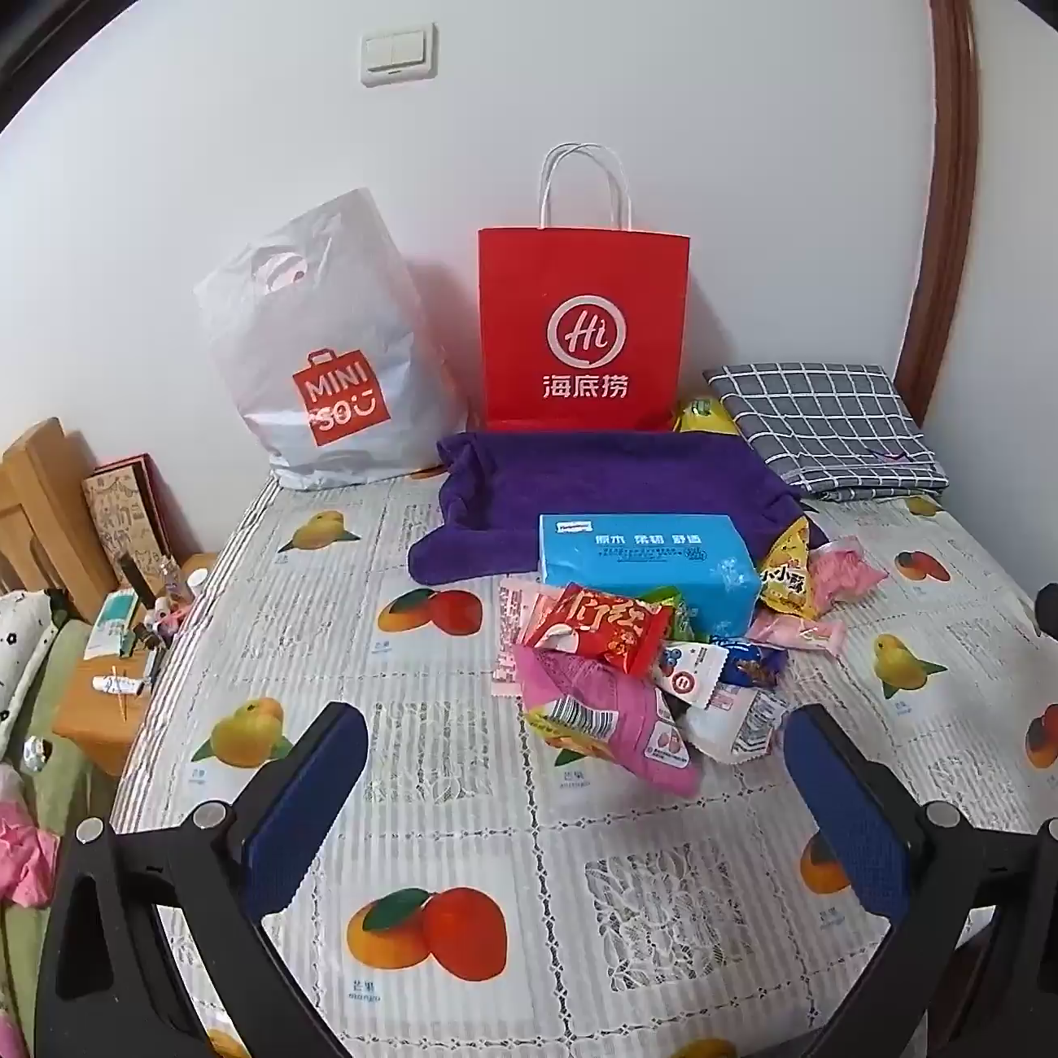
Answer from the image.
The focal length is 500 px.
On a crowded shelf, which would be easier to squeeze into a gap, the pink packet @ (577, 699) or the white MINISO bag @ (324, 351)?
=> the pink packet
Where should a robot be, right or left of the white MINISO bag @ (324, 351), to push it away from the side edge of the picture it's nearest?
=> left
A case fits the pink packet @ (577, 699) snugly. Would there be room to spare if the white MINISO bag @ (324, 351) were put in it instead?
=> no
